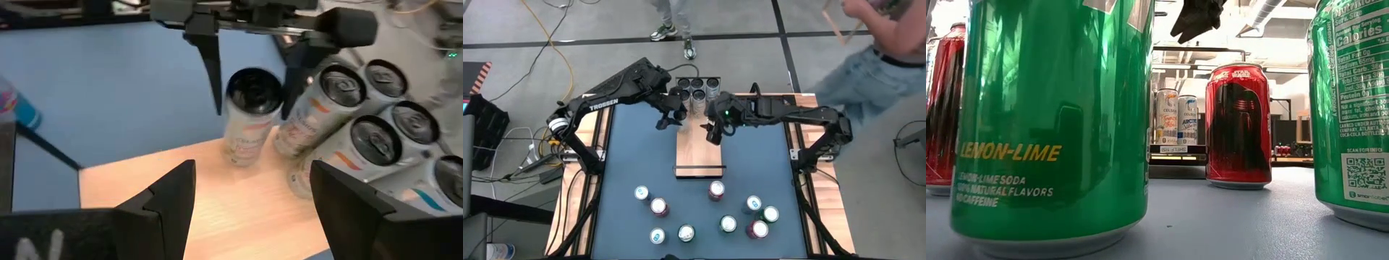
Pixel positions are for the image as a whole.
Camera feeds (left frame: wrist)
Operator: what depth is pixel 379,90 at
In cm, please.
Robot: Roughly 25.0 centimeters from the viewpoint.
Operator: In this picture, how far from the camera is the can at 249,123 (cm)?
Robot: Estimated at 22.1 centimeters.
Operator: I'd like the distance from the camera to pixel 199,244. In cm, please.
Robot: Roughly 28.2 centimeters.
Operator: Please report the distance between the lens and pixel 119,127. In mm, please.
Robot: 381 millimeters, roughly.
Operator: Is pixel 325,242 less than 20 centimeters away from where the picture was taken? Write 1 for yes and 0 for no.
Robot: 0
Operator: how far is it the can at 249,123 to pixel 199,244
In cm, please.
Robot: They're about 16.6 centimeters apart.
